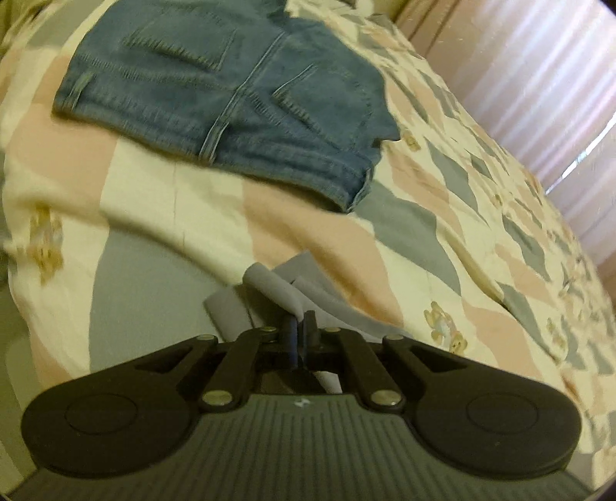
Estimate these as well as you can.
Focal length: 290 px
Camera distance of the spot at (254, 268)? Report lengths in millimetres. 172
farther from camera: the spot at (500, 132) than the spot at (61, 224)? yes
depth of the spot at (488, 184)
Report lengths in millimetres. 593
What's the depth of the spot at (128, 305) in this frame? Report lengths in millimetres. 148
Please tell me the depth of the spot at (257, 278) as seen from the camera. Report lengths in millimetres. 169
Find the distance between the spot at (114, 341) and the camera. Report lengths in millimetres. 132
